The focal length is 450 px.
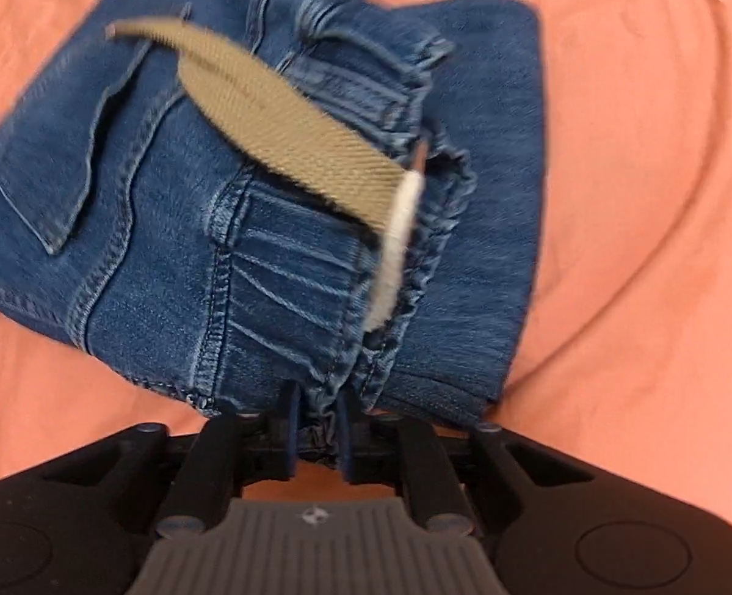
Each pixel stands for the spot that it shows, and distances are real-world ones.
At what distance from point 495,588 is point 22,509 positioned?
67 mm

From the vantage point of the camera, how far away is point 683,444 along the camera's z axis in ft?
0.58

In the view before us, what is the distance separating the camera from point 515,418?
7.49 inches

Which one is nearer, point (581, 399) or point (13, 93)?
point (581, 399)

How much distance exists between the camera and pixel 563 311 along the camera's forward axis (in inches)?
8.06

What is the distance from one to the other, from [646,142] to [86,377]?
1.194 feet

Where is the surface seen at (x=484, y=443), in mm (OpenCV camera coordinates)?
(24, 29, 87)

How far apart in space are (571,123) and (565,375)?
151 mm

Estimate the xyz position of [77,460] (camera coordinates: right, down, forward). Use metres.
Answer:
(-0.054, 0.032, 0.069)

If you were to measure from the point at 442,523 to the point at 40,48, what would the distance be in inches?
21.92

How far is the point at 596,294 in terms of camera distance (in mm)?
205

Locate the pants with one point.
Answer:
(201,215)

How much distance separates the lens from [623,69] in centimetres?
25.2

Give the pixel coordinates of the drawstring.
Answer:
[279, 119]

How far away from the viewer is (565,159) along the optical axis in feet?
0.76

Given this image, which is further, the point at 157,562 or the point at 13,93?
the point at 13,93

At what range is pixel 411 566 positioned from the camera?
1.95 inches

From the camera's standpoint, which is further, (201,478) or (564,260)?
(564,260)

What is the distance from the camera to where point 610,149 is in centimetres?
23.3
